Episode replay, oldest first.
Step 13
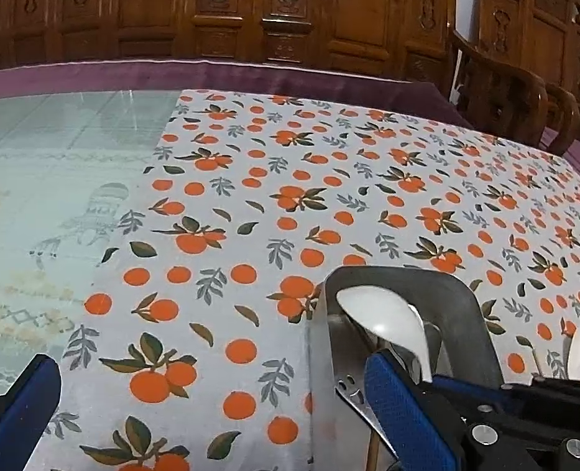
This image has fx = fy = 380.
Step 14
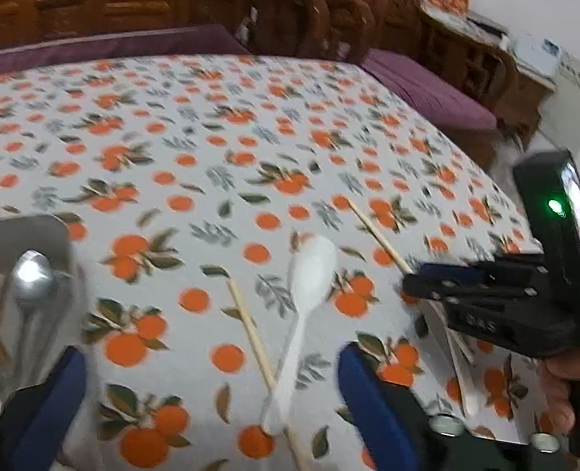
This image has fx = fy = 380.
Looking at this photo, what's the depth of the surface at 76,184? I'd say 31.0 centimeters.
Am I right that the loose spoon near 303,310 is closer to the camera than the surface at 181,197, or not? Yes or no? yes
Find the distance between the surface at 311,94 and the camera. The surface at 311,94 sits about 57.7 centimeters away.
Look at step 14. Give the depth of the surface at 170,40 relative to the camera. Close to 98.2 centimeters.
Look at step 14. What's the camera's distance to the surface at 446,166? 51.2 centimeters.
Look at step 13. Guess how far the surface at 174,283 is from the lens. It's 29.7 centimeters away.
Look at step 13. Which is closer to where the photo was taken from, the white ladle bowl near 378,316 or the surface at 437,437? That would be the surface at 437,437.
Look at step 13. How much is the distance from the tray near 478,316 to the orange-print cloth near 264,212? 22.6 centimeters or so.
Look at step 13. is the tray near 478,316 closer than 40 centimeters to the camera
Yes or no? yes
